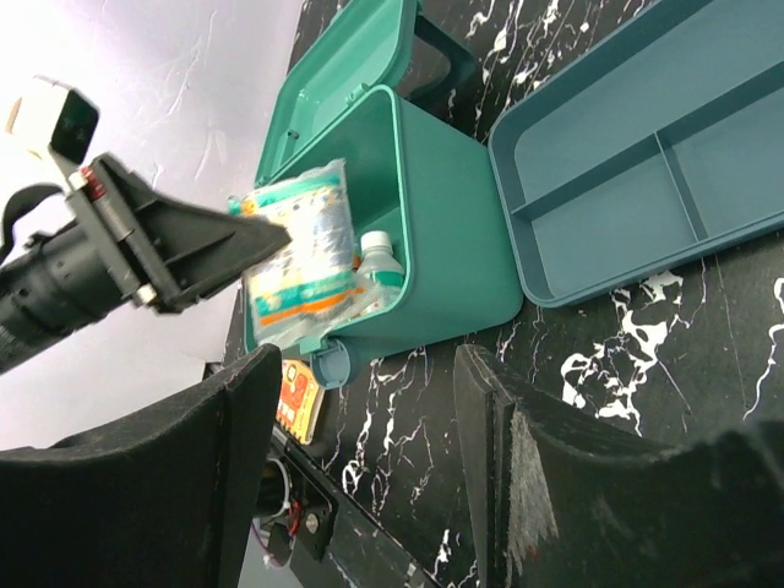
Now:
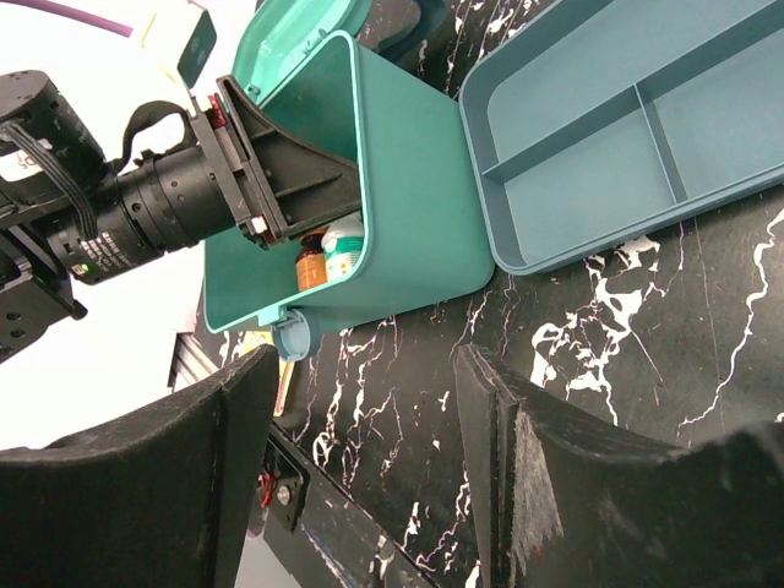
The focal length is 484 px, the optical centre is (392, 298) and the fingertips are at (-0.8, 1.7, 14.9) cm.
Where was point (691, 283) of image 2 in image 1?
[715, 315]
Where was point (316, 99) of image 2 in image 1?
[359, 146]
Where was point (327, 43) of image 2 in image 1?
[370, 96]
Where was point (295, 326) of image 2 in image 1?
[334, 354]
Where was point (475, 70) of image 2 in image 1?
[504, 118]
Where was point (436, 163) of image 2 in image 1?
[469, 203]
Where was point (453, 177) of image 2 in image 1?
[485, 215]
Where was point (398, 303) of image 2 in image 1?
[431, 333]
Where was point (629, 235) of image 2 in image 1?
[653, 270]
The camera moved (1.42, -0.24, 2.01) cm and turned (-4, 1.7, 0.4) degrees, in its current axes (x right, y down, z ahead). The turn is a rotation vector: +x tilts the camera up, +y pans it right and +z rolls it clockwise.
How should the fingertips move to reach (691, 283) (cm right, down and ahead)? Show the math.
In image 1: (715, 315)
Lens distortion: small
Corrected for the turn = (715, 315) rotated by (4, -1.7, -0.4) degrees = (695, 279)
Parallax in x = 695 - 691 = 4 px, too small to triangulate
Estimated depth ~ 25.0 cm
Right of the camera ~ 15.6 cm
Down from the camera ~ -0.8 cm
Offset = (right, down, depth) - fingertips = (15.6, -0.8, 25.0) - (-0.8, 1.7, 14.9) = (16.4, -2.5, 10.1) cm
Between the fingers? no
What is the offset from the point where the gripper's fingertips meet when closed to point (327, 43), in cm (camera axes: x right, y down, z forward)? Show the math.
In image 1: (370, 96)
Lens distortion: small
Corrected for the turn = (370, 96) rotated by (4, -1.7, -0.4) degrees = (353, 55)
Parallax in x = 353 - 327 = 26 px
Pixels from centre = 353 - 392 = -39 px
Depth = (focal length * move right - pixels from centre * move ahead) / parallax = (484 * 1.42 - (-39) * 2.01) / 26 = (687.28 - (-78.39)) / 26 = 765.67 / 26 = 29.4 cm
Right of the camera ~ -4.0 cm
Down from the camera ~ -15.7 cm
Offset = (right, down, depth) - fingertips = (-4.0, -15.7, 29.4) - (-0.8, 1.7, 14.9) = (-3.2, -17.4, 14.5) cm
Between the fingers? no
